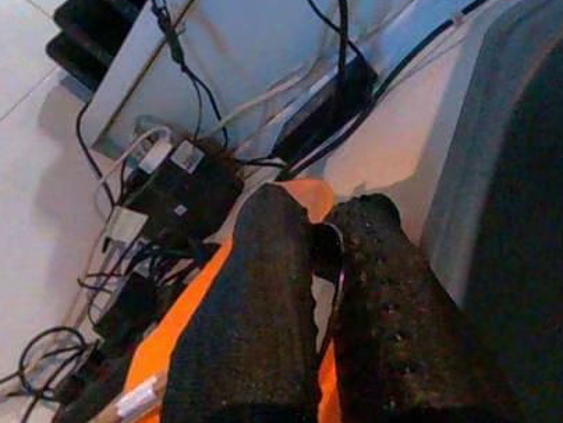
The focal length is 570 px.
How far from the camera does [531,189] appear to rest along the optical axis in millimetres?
311

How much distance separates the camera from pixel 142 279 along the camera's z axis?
60.9cm

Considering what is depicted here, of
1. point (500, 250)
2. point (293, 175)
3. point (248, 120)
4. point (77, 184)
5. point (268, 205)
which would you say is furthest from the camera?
point (77, 184)

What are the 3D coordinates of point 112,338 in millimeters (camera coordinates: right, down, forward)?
(-174, 130, 581)

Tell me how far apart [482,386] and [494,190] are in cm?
26.0

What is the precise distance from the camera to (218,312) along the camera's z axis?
69 mm

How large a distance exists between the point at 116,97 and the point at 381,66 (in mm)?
397

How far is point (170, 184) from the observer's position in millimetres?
703

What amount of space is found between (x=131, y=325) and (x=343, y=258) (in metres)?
0.53

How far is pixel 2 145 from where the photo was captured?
81.0 centimetres

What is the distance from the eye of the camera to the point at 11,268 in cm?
77.5

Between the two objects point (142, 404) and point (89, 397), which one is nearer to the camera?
point (142, 404)

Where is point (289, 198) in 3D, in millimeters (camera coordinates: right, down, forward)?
(1, -2, 95)

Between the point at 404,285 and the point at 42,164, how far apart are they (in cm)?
85.2

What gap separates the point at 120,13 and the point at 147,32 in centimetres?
15.4

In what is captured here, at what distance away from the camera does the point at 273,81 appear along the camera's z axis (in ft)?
2.04

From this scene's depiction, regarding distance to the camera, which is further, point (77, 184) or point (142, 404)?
point (77, 184)

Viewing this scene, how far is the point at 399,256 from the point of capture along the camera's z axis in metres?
0.08

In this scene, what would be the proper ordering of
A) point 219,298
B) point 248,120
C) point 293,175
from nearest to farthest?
point 219,298, point 293,175, point 248,120

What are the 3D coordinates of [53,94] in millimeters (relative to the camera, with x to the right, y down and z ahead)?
(-362, -185, 870)

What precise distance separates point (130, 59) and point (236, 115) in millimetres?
148

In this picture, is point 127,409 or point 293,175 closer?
point 127,409

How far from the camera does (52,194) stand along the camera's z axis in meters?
0.83
